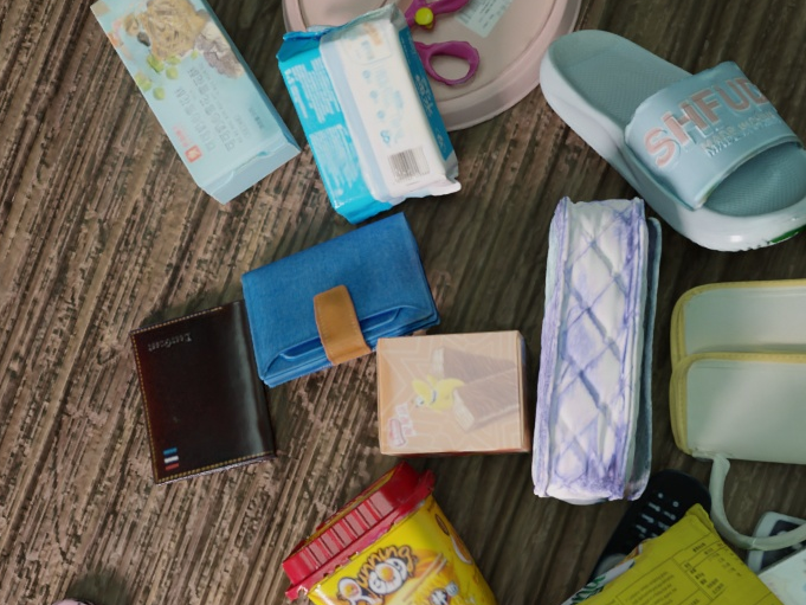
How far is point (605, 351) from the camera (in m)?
0.667
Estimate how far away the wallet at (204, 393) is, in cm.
80.5
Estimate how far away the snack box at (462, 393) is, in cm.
73.7
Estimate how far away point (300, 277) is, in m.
0.753
